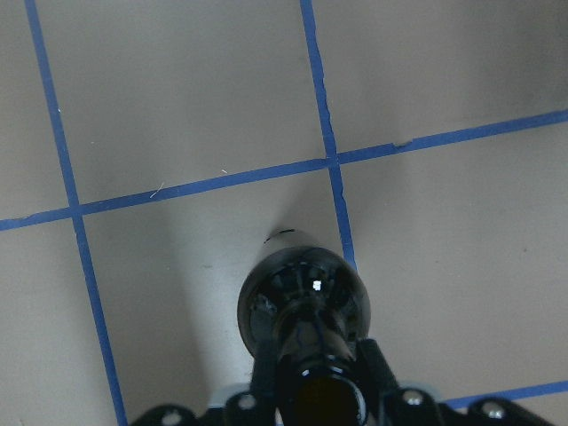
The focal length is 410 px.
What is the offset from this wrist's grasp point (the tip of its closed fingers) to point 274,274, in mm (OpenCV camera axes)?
(-19, -26, 58)

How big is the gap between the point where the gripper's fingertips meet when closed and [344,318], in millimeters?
54

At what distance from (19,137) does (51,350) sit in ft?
0.67

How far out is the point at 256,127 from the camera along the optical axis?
0.36 meters

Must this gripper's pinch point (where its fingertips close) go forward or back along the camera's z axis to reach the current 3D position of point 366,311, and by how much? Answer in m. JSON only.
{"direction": "forward", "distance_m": 0.069}

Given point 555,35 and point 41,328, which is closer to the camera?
point 555,35

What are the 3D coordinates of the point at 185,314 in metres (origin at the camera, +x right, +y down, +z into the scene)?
(-0.097, 0.097, 0.383)

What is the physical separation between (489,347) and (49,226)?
0.42 meters

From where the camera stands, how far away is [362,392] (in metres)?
0.13

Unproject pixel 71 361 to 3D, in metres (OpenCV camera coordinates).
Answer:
(-0.210, 0.146, 0.393)

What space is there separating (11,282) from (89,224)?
0.10 m

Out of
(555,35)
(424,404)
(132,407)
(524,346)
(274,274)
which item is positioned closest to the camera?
(424,404)

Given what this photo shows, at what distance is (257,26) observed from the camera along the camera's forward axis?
0.36 meters

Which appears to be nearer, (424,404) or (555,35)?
(424,404)

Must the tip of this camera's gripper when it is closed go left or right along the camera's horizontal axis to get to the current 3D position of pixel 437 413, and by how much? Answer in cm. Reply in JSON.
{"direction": "right", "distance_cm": 2.8}

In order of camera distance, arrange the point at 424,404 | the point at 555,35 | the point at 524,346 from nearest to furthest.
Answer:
the point at 424,404 → the point at 555,35 → the point at 524,346

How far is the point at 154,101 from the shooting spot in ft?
1.21

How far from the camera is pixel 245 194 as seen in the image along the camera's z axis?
0.37m

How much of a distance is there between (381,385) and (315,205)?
0.825 ft

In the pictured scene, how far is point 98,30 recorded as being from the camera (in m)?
0.36

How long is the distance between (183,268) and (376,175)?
195 mm

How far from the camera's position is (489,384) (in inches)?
14.75

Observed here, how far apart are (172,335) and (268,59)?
0.27 m

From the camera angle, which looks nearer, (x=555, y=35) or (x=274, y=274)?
(x=274, y=274)

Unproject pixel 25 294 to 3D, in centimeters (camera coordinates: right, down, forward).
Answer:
(-25.2, 8.0, 38.9)

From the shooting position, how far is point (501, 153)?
1.168ft

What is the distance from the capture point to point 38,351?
1.292ft
